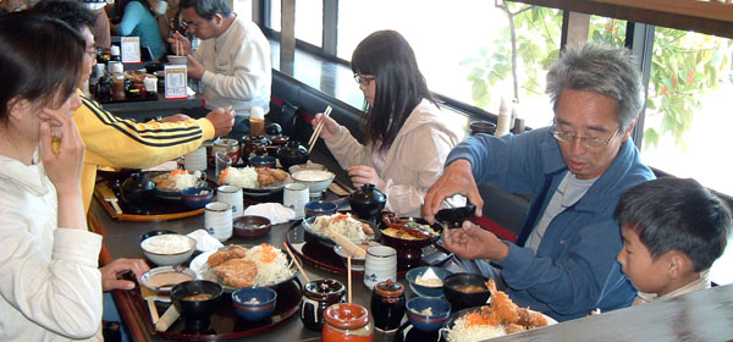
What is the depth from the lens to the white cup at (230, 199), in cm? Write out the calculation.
Edge pixels: (233, 185), (233, 218)
Physical size across the line of sight ~ 12.0 cm
Size in pixels = 218 - 185 = 33 px
Focal length ~ 680 px
Depth = focal length * physical size / size in pixels = 680 * 12.0 / 33 = 247.3 cm
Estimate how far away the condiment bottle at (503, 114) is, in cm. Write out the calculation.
Edge pixels: (506, 97), (499, 136)
Physical size across the line of sight ~ 19.8 cm
Size in pixels = sqrt((506 - 499)**2 + (136 - 97)**2) = 40 px
Depth = focal length * physical size / size in pixels = 680 * 19.8 / 40 = 336.6 cm
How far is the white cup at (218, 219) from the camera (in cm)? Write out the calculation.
Edge pixels: (220, 202), (220, 241)
Physical size across the line of sight ~ 13.5 cm
Size in pixels = 241 - 202 = 39 px
Depth = focal length * physical size / size in pixels = 680 * 13.5 / 39 = 235.4 cm
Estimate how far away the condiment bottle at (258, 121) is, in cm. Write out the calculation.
Edge pixels: (256, 106), (256, 136)
Physical size across the line of sight ~ 15.4 cm
Size in pixels = 136 - 106 = 30 px
Depth = focal length * physical size / size in pixels = 680 * 15.4 / 30 = 349.1 cm
